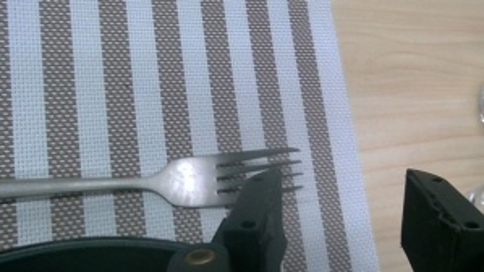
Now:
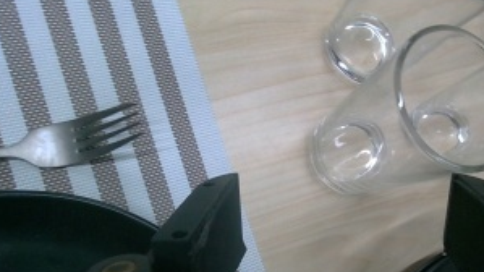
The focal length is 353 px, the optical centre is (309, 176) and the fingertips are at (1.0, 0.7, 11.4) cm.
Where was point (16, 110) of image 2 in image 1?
[160, 136]
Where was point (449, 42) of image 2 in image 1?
out of view
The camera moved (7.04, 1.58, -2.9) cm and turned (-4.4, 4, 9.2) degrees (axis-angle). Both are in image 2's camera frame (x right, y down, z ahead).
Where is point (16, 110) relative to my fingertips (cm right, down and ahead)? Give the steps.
In image 1: (160, 136)
Lens distortion: small
Without the rotation = (160, 136) rotated by (4.4, -4, -9.2) degrees = (122, 134)
Disparity in x = 122 − 16 = 106 px
Pixels from centre = 122 − 309 = -187 px
Depth = (focal length × move right − pixels from centre × move ahead) ÷ disparity = (353 × 7.04 − (-187) × (-2.9)) ÷ 106 = (2485.12 − 542.3) ÷ 106 = 1942.82 ÷ 106 = 18.3 cm
Right of the camera ≈ -15.4 cm
Down from the camera ≈ -3.5 cm
From the fingertips = (right, down, depth) − fingertips = (-15.4, -3.5, 18.3) − (1.0, 0.7, 11.4) = (-16.4, -4.2, 6.9) cm
Is that point where the fingertips would close? no
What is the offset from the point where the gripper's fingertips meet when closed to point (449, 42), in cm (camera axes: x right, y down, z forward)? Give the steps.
In image 1: out of view, so can't triangulate
Estimated depth ≈ 15.4 cm
Right of the camera = (x − centre x) × depth ÷ focal length = (449 − 309) × 15.4 ÷ 353 = 6.1 cm
Down from the camera = (y − centre y) × depth ÷ focal length = (42 − 176) × 15.4 ÷ 353 = -5.8 cm
From the fingertips = (right, down, depth) − fingertips = (6.1, -5.8, 15.4) − (1.0, 0.7, 11.4) = (5.1, -6.5, 4.0) cm
Is that point where the fingertips would close? no
